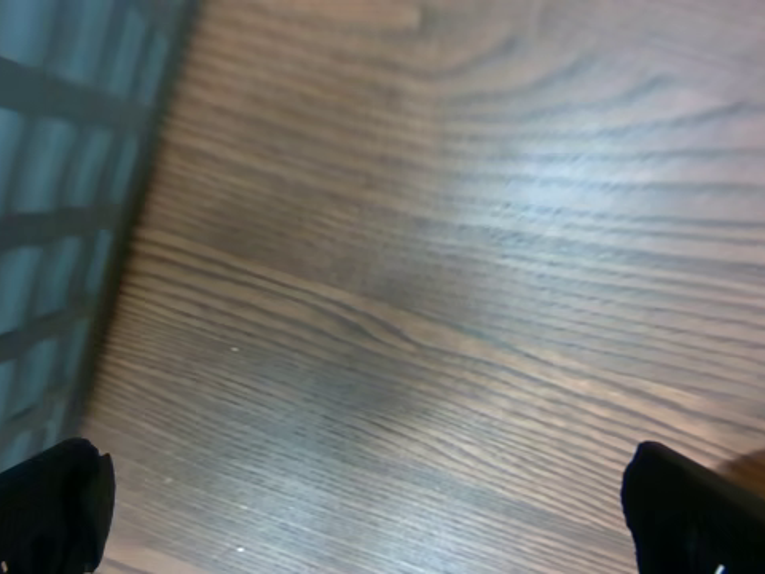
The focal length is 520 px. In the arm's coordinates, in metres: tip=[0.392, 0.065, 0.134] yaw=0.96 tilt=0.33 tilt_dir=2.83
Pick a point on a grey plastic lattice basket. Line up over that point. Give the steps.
Grey plastic lattice basket: pixel (3, 93)
Spot straight below the gripper: (379, 319)
Gap right in the image ≈ -0.079 m
Gap up in the image ≈ 0.073 m
Image right, in the arm's axes = (cos(yaw), sin(yaw)) = (cos(0.96), sin(0.96)) = (0.574, 0.819)
Image up, in the arm's axes = (-sin(yaw), cos(yaw)) = (-0.819, 0.574)
Move = gap right · image right + gap up · image up = -0.079 · (0.574, 0.819) + 0.073 · (-0.819, 0.574) = (-0.105, -0.023) m
New position = tip + move = (0.392, 0.065) + (-0.105, -0.023) = (0.287, 0.042) m
Length of the move = √((-0.105)² + (-0.023)²) = 0.107 m
Lined up before the move (within 0.02 m)? 0.107 ≥ 0.02, so no
